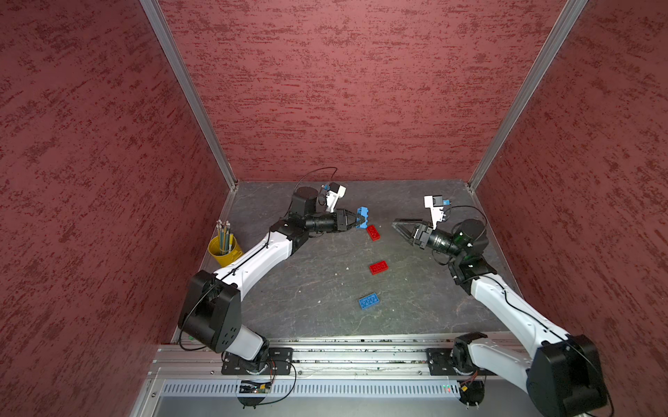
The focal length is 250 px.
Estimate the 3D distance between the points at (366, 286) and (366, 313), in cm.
9.2
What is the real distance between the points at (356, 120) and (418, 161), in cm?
36.1
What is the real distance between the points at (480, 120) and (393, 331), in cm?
86.5
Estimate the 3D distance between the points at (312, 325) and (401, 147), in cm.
78.8
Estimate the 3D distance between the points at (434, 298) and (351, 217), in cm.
43.9
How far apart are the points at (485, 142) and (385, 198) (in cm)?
49.2
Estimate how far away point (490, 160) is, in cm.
113.7
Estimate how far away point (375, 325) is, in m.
0.825
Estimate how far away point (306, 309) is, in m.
0.856
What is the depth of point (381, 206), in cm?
116.4
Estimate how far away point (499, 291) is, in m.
0.533
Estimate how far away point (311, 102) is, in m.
0.942
